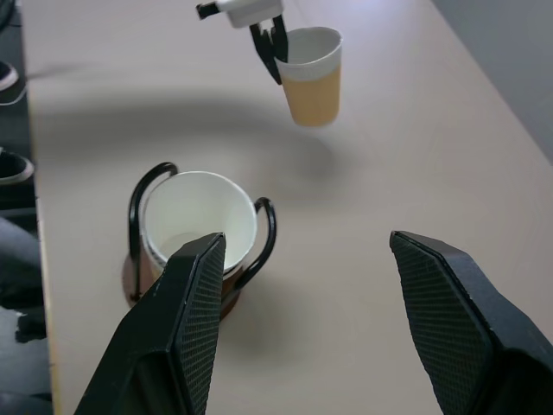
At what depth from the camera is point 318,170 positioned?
426 mm

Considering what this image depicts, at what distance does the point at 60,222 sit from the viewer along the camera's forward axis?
0.991 feet

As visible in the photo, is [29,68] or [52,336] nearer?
[52,336]

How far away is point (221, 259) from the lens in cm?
9.8

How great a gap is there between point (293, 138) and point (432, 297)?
1.226ft

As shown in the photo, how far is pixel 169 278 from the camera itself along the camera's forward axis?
73mm

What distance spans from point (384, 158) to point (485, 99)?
0.33m

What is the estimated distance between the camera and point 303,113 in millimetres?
375

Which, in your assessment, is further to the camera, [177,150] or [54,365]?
[177,150]

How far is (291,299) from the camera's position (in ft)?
1.10

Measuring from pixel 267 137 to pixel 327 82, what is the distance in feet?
0.35

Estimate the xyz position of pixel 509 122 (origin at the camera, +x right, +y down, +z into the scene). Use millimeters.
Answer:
(452, -162, 637)

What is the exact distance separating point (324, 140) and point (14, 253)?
1.522ft

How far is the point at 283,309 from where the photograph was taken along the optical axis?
32.9 cm

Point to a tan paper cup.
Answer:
[313,83]

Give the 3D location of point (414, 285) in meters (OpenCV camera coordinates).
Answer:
(0.037, 0.020, 0.088)

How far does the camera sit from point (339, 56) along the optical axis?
34.0 centimetres
